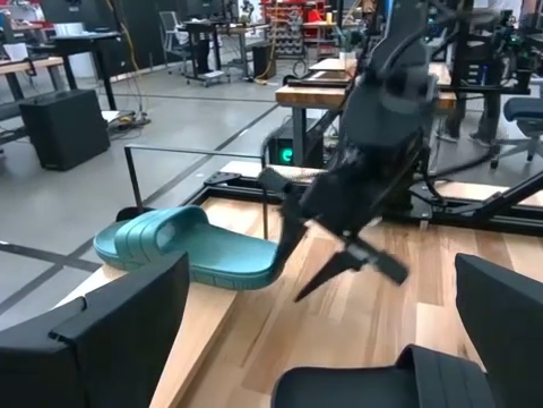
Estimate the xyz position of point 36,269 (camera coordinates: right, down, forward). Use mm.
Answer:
(-1306, 363, 2109)

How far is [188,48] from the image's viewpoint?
5.82m

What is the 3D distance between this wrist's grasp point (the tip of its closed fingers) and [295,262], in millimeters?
470

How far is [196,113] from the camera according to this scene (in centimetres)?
479.5

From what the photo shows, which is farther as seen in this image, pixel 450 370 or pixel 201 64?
pixel 201 64

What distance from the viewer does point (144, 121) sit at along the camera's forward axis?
454.0 cm

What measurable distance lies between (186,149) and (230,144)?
0.44 m

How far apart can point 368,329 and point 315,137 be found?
1.72 m

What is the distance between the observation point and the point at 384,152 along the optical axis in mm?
357

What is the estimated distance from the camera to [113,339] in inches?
2.78

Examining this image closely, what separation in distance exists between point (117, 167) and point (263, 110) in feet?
6.91

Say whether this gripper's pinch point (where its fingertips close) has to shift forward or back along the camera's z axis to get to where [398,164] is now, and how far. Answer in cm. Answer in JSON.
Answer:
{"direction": "forward", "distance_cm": 25.8}

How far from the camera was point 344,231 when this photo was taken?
373 mm

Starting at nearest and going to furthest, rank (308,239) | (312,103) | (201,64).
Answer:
(308,239) < (312,103) < (201,64)

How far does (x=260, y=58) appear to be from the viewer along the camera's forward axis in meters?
5.71

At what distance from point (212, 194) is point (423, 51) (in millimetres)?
524

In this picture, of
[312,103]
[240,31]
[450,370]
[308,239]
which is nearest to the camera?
[450,370]

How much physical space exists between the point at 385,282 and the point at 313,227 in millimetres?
180

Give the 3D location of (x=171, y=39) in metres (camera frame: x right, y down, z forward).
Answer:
(-1.520, -2.509, 5.687)

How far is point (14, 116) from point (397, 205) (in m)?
3.67

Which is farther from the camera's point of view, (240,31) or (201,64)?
(201,64)

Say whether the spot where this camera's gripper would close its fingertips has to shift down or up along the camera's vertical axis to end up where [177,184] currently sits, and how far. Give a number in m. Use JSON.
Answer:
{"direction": "up", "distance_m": 0.178}

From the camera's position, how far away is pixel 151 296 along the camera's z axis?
8.4 centimetres

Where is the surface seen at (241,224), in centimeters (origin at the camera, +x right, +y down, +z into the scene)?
(-5.4, 3.8, 67.8)

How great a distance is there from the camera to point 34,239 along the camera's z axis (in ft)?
7.84

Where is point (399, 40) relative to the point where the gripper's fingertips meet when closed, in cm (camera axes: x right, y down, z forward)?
(10.9, -18.1, 24.4)

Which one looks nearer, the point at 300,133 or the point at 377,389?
the point at 377,389
